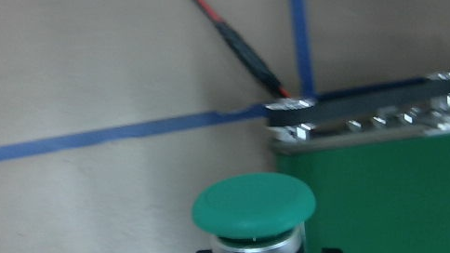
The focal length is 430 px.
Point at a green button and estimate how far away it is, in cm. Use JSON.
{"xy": [255, 205], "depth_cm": 13.4}
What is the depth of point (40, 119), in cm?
28.6
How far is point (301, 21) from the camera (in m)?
0.289
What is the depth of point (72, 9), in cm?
27.8
